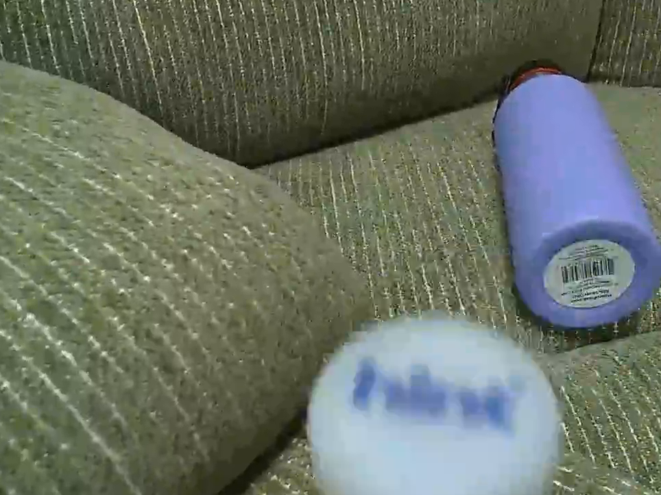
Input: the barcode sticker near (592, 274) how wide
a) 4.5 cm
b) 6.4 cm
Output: a
